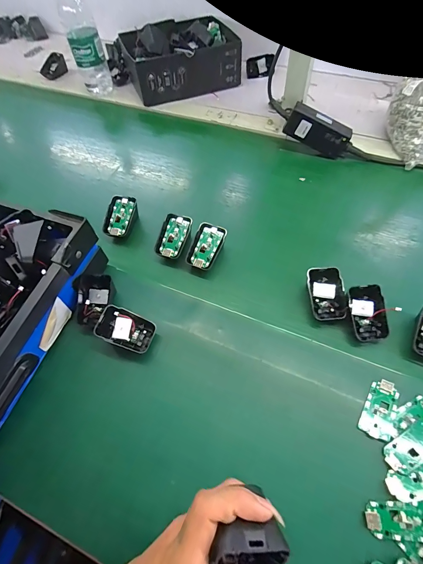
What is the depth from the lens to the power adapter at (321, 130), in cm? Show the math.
Edge pixels: (289, 116), (347, 148)
Real span across the line of sight ≈ 12.0 cm
Span in the image = √((347 − 289)² + (148 − 116)²) = 66 px
Focal length ≈ 310 px
Distance from the camera = focal length × real span ÷ span in the image = 310 × 12.0 ÷ 66 = 56.4 cm
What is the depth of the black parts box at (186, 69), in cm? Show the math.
Edge pixels: (127, 70), (241, 42)
Real span across the line of sight ≈ 27.2 cm
Span in the image = √((241 − 127)² + (70 − 42)²) = 117 px
Distance from the camera = focal length × real span ÷ span in the image = 310 × 27.2 ÷ 117 = 72.1 cm
